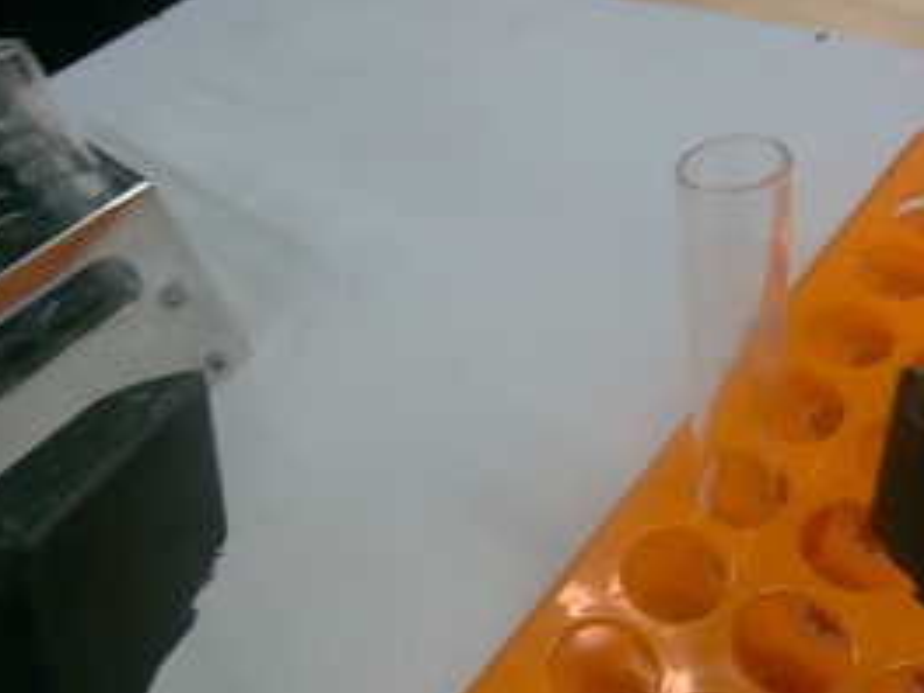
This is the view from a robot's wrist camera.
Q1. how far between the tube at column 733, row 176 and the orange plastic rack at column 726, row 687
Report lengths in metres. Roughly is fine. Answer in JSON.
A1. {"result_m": 0.08}

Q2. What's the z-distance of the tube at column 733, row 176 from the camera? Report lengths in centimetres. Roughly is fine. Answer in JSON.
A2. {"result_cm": 10}

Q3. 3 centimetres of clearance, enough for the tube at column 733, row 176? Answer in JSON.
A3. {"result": true}

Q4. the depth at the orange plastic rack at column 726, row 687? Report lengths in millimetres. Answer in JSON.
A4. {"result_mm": 123}

